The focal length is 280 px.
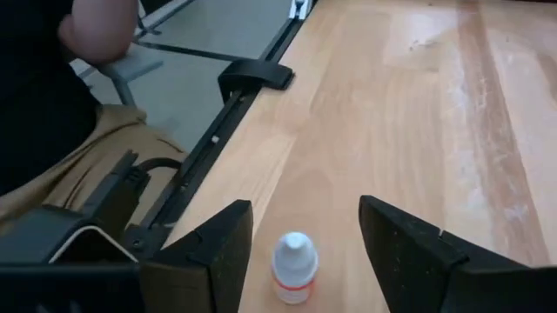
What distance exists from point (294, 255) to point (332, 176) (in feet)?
0.27

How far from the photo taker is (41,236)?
0.311ft

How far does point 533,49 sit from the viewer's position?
259 millimetres

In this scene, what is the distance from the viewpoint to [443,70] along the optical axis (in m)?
0.24

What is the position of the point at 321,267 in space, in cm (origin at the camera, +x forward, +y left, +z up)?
(13.7, -2.0, -5.3)

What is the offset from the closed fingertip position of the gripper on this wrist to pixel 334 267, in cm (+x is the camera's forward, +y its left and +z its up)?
(2.8, -1.6, -3.4)

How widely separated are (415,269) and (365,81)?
7.62 inches

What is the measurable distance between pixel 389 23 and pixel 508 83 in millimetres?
132

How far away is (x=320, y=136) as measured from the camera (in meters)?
0.20

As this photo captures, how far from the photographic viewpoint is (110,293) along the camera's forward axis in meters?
0.04

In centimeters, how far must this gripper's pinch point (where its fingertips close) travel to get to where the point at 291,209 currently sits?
5.1

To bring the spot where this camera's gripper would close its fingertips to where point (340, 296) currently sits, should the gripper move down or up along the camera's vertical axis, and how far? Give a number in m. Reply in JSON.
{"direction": "down", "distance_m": 0.044}

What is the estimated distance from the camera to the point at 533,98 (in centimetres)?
21.4

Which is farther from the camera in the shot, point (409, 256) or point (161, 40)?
point (161, 40)

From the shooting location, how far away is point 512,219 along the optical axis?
5.89 inches

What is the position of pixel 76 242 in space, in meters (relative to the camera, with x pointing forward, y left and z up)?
(0.097, 0.071, -0.029)

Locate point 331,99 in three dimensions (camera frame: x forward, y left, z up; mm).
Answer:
(222, -40, 46)

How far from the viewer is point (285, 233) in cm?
14.9

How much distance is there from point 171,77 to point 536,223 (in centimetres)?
188.7

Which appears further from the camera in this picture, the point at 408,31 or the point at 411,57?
the point at 408,31

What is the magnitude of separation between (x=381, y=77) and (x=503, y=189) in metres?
0.12

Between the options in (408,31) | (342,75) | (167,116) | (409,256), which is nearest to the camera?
(409,256)

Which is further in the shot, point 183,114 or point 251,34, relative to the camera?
point 251,34

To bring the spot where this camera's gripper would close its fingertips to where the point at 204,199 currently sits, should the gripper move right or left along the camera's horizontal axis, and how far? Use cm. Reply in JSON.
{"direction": "left", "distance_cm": 5.5}

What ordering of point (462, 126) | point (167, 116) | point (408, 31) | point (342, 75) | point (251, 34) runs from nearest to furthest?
point (462, 126) < point (342, 75) < point (408, 31) < point (167, 116) < point (251, 34)

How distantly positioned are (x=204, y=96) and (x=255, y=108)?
1496 mm

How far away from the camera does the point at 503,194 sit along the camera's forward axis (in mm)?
160
